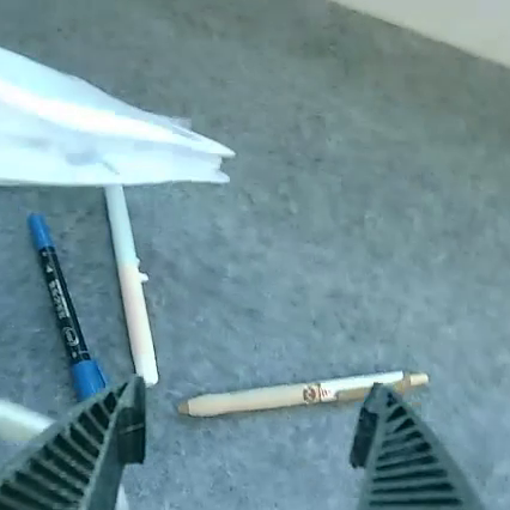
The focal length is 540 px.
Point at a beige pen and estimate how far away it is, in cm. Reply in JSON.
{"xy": [304, 392], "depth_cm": 29.7}
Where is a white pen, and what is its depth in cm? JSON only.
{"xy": [128, 287], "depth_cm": 30.8}
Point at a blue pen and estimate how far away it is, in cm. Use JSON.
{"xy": [59, 307], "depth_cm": 30.0}
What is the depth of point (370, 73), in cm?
41.3
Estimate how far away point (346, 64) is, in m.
0.413
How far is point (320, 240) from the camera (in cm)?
34.9
